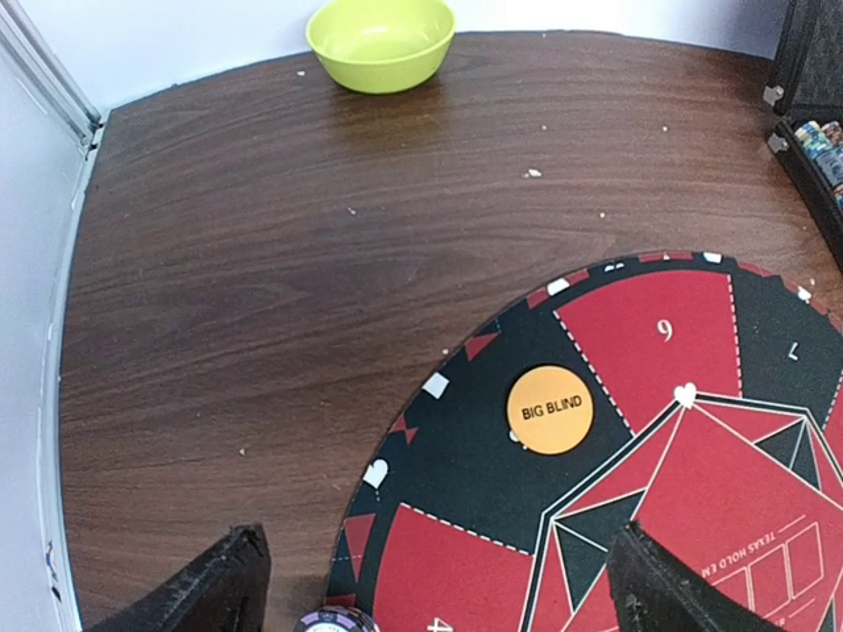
What movement along the gripper's own three axes takes its tips to the green bowl near x=378, y=46? Answer in a sentence.
Answer: Your fingertips get to the green bowl near x=378, y=46 if you move the hand 5 centimetres left, 17 centimetres up and 32 centimetres forward.
